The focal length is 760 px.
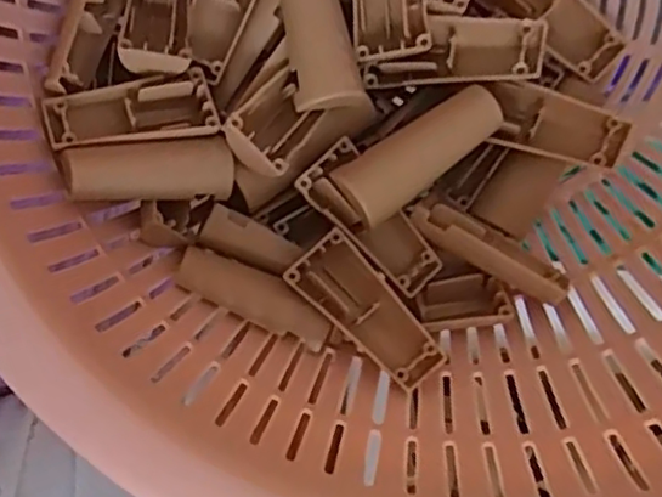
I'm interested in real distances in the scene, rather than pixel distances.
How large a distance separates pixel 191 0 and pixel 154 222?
6.9 centimetres

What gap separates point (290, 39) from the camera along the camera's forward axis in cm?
23.3

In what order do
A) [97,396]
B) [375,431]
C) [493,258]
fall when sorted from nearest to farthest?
[97,396], [375,431], [493,258]

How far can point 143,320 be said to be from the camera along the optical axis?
21.0 cm

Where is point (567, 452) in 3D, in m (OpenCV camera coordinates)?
(0.058, 0.052, 0.205)

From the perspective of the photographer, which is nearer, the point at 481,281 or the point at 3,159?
the point at 3,159

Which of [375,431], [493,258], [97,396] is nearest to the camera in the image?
[97,396]

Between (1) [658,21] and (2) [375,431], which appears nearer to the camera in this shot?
(2) [375,431]

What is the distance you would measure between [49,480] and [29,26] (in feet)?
0.82

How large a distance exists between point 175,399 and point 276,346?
49mm

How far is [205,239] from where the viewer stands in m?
0.23

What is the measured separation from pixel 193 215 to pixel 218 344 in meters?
0.04

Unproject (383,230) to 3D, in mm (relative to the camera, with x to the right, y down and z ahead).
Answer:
(14, -5, 246)

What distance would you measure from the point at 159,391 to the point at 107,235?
57mm

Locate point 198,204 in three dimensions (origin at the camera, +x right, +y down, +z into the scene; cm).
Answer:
(-4.0, -1.3, 22.9)

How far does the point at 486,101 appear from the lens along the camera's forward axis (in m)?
0.24

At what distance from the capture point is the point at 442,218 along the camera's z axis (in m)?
0.24

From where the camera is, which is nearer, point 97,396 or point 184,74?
point 97,396

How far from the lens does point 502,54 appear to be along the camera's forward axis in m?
0.24

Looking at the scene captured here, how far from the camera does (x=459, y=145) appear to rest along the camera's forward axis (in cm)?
23.8

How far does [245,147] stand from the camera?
22.3 centimetres

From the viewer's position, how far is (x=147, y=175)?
21.8 centimetres

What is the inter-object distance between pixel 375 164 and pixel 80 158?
0.08 m
